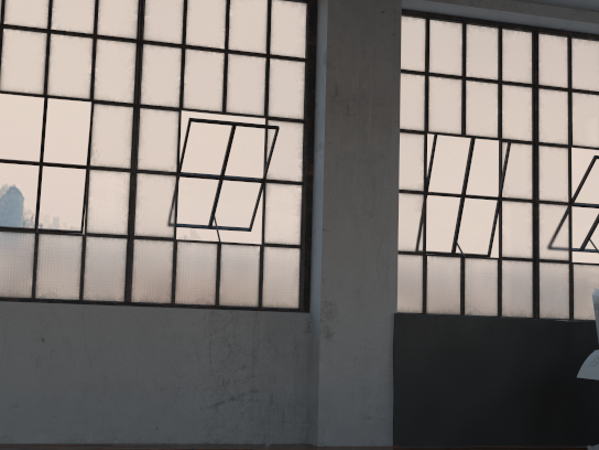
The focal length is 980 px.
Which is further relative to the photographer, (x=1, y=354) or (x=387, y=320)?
(x=387, y=320)

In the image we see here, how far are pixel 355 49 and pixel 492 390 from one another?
2597mm

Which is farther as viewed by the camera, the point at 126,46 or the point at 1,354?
the point at 126,46

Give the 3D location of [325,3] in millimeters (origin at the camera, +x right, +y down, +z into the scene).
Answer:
(182, -1565, 6917)

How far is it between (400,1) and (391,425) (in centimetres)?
299

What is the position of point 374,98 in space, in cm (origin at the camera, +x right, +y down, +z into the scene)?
(53, -89, 690)

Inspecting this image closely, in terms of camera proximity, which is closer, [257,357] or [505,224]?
[257,357]

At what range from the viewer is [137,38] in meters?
6.67

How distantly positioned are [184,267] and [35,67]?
5.45ft

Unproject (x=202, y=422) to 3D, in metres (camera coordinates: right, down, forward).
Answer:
(-0.65, 1.31, 6.47)

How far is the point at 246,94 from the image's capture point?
6881 millimetres

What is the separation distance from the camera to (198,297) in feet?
21.8

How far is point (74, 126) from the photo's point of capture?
6.39 meters

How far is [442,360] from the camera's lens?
6.84 meters

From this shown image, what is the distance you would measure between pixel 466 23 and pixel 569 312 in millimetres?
2336

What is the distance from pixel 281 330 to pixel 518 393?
5.79 feet

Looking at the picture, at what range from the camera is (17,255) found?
6.29 metres

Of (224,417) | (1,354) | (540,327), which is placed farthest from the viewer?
(540,327)

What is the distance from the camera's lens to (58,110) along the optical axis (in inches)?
250

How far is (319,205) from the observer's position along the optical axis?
6767mm

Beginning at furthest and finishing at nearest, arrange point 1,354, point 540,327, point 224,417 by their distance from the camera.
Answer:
point 540,327
point 224,417
point 1,354

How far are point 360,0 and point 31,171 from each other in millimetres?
2589

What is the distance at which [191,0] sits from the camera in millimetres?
6827
